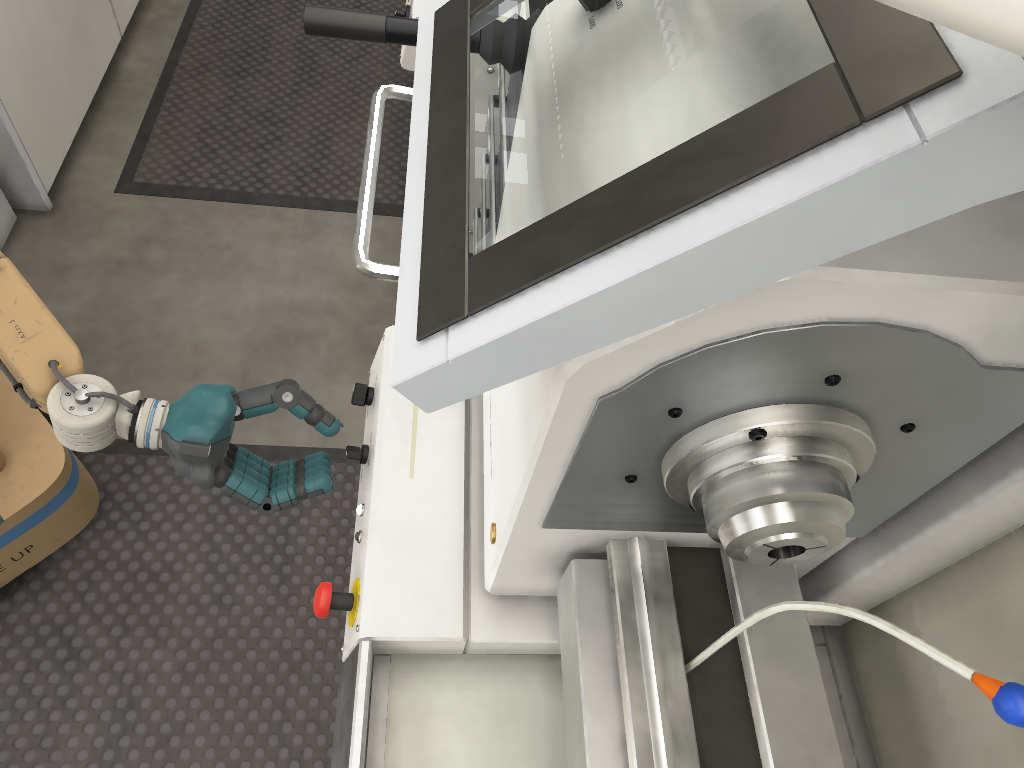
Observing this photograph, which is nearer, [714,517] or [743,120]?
[743,120]

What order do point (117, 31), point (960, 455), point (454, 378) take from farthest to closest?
1. point (117, 31)
2. point (960, 455)
3. point (454, 378)

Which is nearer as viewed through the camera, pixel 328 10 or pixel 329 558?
pixel 328 10

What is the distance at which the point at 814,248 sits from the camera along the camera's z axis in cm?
31.0

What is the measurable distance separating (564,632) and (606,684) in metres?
0.081

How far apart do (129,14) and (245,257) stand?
1086 millimetres

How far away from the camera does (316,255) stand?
1.941 metres

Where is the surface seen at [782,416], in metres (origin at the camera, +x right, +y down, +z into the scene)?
(0.177, 0.021, 0.476)

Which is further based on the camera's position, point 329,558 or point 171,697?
point 329,558

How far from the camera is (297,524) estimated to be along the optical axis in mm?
1516

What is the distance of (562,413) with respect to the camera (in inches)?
19.46

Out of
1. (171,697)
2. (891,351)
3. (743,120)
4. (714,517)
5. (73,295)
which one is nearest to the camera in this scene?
(743,120)

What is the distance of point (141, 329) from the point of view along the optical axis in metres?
1.736

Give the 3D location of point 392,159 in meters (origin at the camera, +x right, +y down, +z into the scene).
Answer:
(-0.358, -0.672, 2.180)

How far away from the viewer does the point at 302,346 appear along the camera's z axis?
1.774 meters

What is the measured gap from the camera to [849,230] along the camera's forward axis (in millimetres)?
302

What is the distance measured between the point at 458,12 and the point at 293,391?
508mm

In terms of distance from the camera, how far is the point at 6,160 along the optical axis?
5.763ft

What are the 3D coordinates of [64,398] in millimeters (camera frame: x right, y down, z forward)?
(-501, 16, 814)

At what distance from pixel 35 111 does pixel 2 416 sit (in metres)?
0.897

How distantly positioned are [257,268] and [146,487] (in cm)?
64.4

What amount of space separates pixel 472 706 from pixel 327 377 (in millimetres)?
1079

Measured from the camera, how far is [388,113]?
2296 mm
